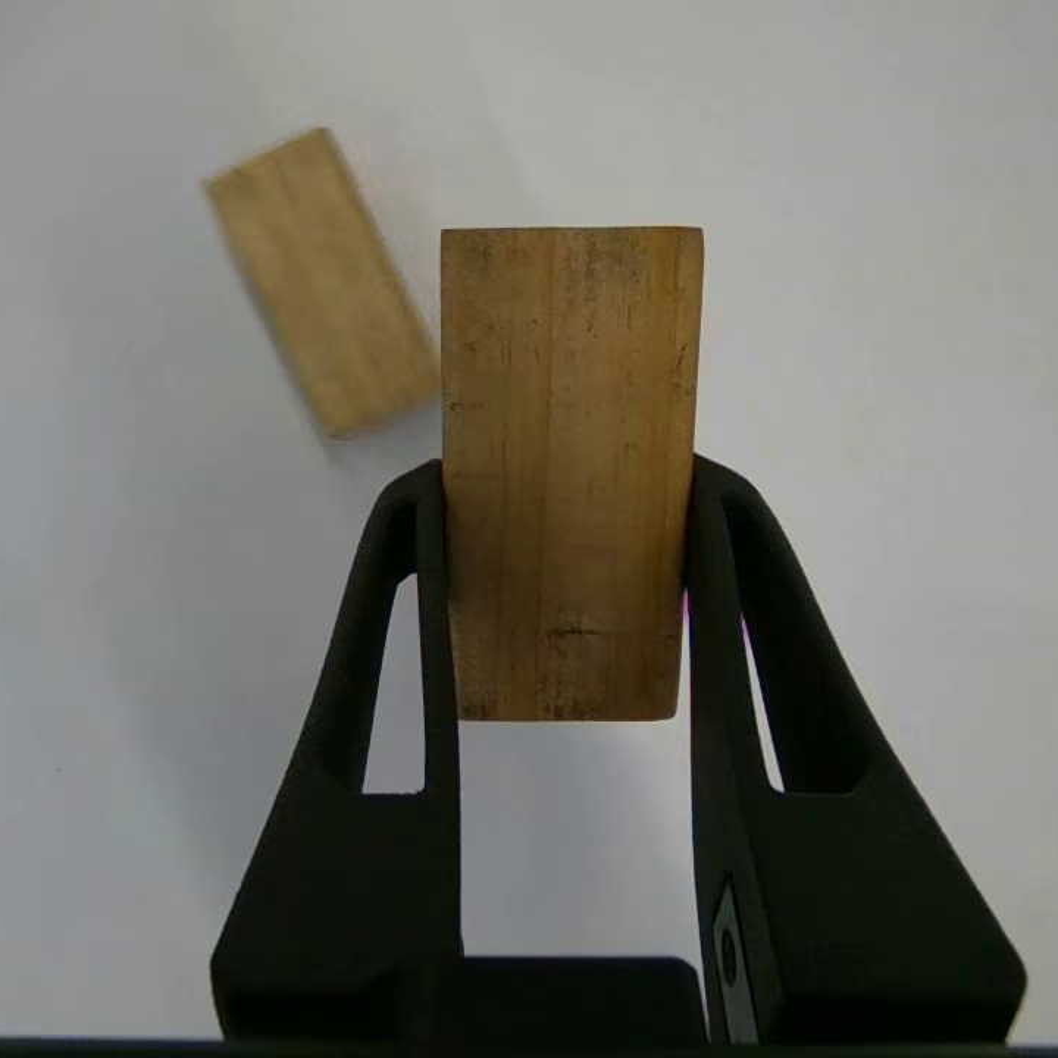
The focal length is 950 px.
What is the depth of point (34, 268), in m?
0.249
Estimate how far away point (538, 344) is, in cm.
12.0
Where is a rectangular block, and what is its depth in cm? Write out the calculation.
Position in the image: (570, 470)
Edge pixels: (572, 228), (572, 720)
Size in the image = 720 - 228 = 492 px
Actual size ≈ 6.6 cm
Distance from the camera = focal length * actual size / size in the image = 950 * 6.6 / 492 = 12.7 cm
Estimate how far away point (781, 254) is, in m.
0.256
